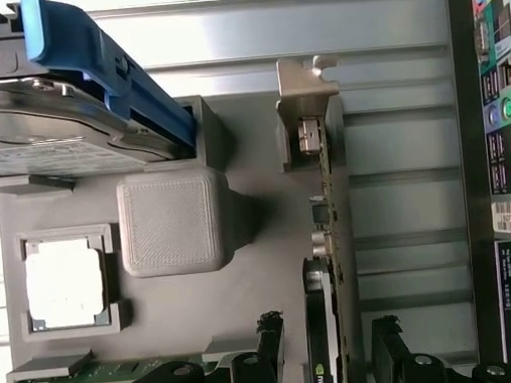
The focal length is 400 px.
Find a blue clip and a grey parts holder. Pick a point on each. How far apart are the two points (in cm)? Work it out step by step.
Blue clip: at (64, 40), depth ≈ 9.1 cm
Grey parts holder: at (184, 224), depth ≈ 10.6 cm
Gap in the image plane ≈ 4.9 cm
Depth gap = 10.6 - 9.1 = 1.5 cm
Distance = √(gap in the image plane² + depth gap²) = √(4.9² + 1.5²) = 5.1 cm
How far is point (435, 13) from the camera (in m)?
0.251
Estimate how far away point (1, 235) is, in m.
0.243
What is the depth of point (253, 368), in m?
0.100
